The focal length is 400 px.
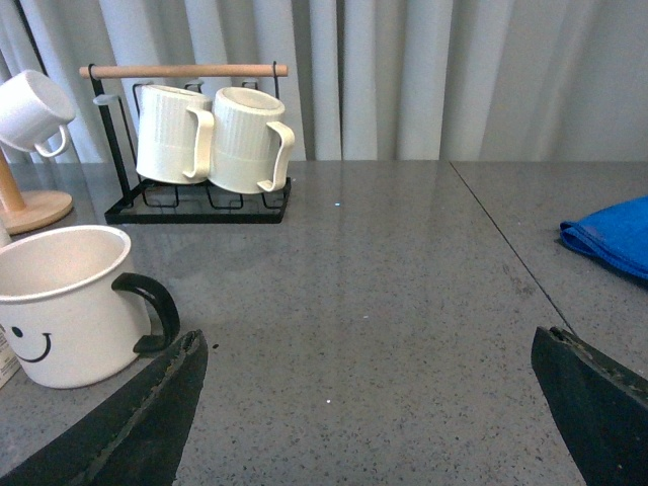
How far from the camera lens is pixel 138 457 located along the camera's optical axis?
70 millimetres

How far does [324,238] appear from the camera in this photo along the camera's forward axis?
1.528ft

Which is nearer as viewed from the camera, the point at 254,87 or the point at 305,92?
the point at 254,87

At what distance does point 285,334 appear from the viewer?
32.7 centimetres

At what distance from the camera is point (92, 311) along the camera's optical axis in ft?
0.86

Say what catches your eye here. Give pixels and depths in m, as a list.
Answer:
- blue cloth (613, 236): 0.402 m

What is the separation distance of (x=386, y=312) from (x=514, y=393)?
0.381 ft

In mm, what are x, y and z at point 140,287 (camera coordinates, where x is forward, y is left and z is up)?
(272, 125, -27)

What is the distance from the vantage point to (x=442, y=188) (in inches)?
23.15

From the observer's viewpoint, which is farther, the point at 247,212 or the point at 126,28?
the point at 126,28

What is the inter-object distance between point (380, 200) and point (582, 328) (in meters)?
0.29

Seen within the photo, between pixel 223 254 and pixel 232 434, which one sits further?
pixel 223 254

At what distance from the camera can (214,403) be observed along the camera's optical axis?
27.1 cm

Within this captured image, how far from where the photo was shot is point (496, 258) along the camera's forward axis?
422mm

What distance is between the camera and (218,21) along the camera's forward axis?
58.5 cm

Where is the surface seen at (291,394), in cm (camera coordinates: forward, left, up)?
(27.7, 2.3, -10.1)

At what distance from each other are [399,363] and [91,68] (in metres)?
0.46

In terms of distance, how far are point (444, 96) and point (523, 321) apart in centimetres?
45.4
